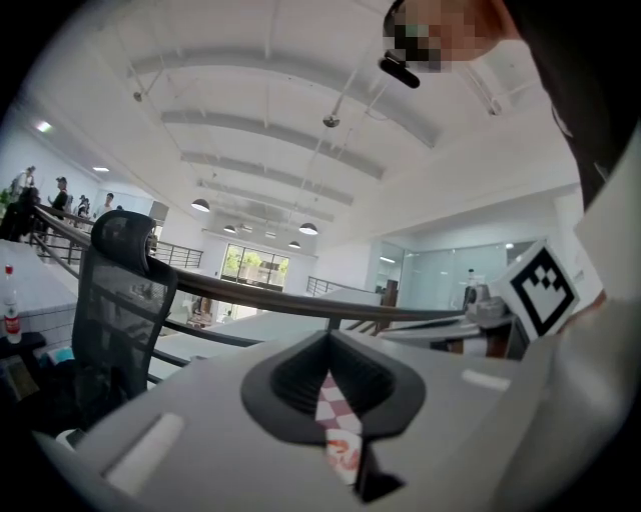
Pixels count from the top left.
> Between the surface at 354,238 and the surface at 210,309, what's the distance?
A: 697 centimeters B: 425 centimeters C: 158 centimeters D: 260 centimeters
A
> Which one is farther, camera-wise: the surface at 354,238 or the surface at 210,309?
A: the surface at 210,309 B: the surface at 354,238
A
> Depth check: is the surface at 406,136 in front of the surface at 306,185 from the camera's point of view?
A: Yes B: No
A
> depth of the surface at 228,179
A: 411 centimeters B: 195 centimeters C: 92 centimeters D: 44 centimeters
A
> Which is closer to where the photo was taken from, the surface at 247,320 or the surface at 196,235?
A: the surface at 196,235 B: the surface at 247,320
B
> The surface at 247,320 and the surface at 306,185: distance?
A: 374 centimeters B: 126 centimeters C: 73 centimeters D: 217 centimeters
A
